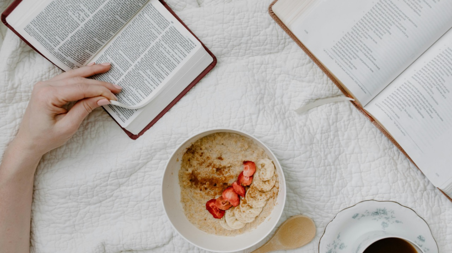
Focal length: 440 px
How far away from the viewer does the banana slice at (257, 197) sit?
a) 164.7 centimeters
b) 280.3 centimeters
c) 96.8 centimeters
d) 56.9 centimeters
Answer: d) 56.9 centimeters
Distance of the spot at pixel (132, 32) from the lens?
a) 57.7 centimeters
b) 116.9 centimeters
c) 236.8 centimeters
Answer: a) 57.7 centimeters
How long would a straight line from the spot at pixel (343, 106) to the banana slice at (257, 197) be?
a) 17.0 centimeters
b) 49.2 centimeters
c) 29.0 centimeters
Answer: a) 17.0 centimeters
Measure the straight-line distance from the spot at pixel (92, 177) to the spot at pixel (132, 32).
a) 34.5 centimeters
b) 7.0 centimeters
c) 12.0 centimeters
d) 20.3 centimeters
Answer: d) 20.3 centimeters
